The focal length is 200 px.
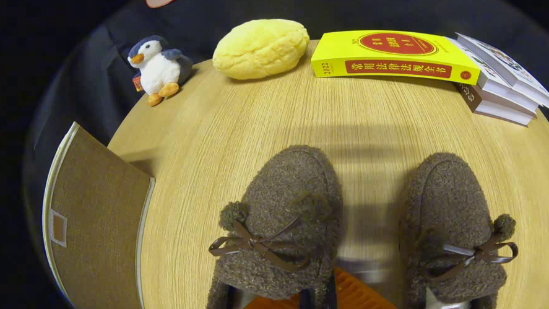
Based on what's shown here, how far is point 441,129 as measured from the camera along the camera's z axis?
0.19 meters

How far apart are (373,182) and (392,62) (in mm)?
209

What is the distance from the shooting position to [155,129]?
38.0 cm

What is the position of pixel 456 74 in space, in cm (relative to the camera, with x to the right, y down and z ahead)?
(24.9, -15.8, 18.8)

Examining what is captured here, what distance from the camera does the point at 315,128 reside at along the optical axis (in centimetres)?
23.9

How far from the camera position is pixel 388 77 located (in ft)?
0.89

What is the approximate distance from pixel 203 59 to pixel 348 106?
63.6cm

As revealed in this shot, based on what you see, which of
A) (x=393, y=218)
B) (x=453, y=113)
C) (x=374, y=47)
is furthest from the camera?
(x=374, y=47)

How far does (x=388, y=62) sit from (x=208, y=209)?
0.33 metres

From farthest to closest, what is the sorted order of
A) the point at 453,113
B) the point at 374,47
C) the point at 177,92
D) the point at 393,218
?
the point at 177,92 → the point at 374,47 → the point at 453,113 → the point at 393,218

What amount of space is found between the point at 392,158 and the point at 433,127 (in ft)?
0.28

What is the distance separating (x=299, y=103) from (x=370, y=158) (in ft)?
0.44

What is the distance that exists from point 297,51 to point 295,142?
7.70 inches

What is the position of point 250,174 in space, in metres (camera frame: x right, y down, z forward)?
(-0.027, 0.026, 0.228)

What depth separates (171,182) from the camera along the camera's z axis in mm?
271

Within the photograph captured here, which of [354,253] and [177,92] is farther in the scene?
[177,92]

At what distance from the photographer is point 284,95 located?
297 mm

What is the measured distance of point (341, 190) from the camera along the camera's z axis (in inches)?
7.16

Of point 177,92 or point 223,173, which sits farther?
point 177,92

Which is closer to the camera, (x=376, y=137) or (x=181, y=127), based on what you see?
(x=376, y=137)

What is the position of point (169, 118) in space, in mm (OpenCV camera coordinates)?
(-220, -93, 380)

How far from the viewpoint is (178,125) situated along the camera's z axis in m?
0.35

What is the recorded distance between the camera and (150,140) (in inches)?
14.32
